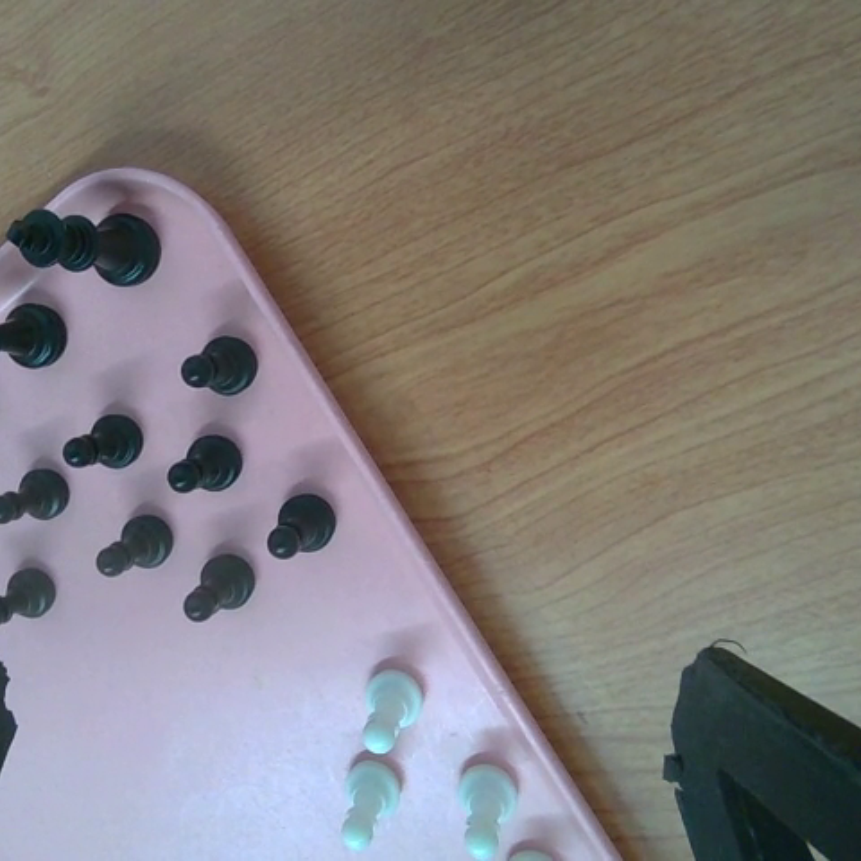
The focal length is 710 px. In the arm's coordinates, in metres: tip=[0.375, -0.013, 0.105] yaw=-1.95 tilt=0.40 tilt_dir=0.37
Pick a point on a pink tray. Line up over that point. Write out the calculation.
Pink tray: at (176, 718)
Spot straight below the gripper: (448, 504)
Error right in the picture: about -0.081 m
Error up in the picture: about -0.075 m
Picture right, in the arm's axes = (cos(yaw), sin(yaw)) = (cos(-1.95), sin(-1.95)) = (-0.370, -0.929)
Picture up, in the arm's axes = (-sin(yaw), cos(yaw)) = (0.929, -0.370)
Move = error right * picture right + error up * picture up = -0.081 * (-0.370, -0.929) + (-0.075) * (0.929, -0.370) = (-0.040, 0.103) m
New position = tip + move = (0.375, -0.013) + (-0.040, 0.103) = (0.335, 0.090) m
Length of the move = sqrt((-0.040)^2 + 0.103^2) = 0.110 m
Lined up before the move (within 0.02 m)? 0.110 >= 0.02, so no
